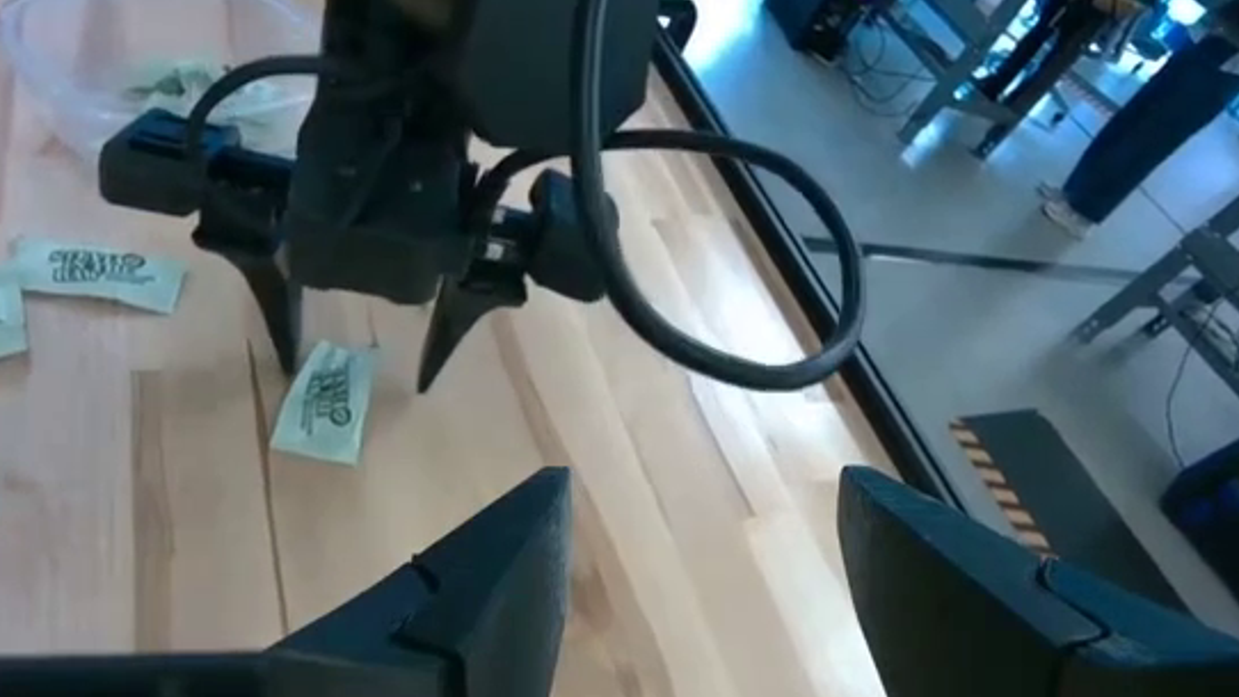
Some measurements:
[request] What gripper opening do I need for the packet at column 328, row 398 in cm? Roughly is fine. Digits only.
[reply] 3
